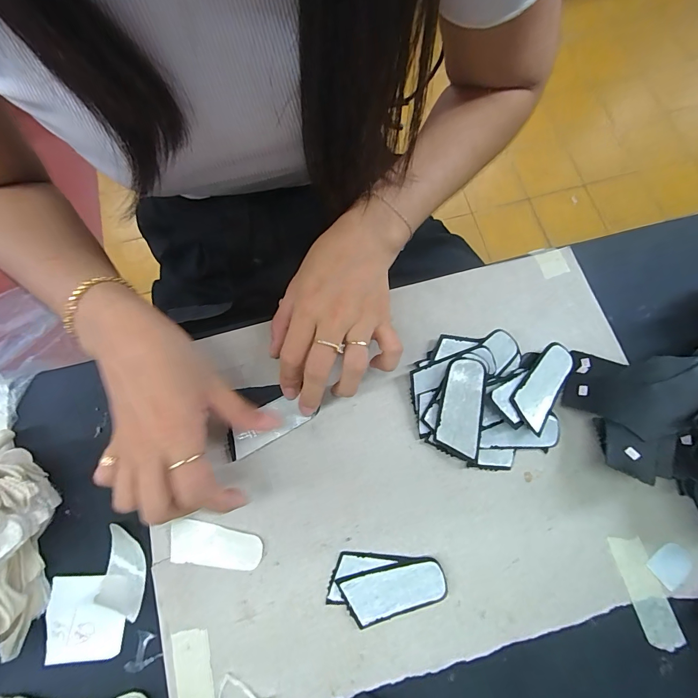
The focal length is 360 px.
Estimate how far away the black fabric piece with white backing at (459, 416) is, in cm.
26.6
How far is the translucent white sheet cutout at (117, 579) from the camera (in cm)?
25.1
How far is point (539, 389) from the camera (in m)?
0.273
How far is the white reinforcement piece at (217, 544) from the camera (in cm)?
26.0
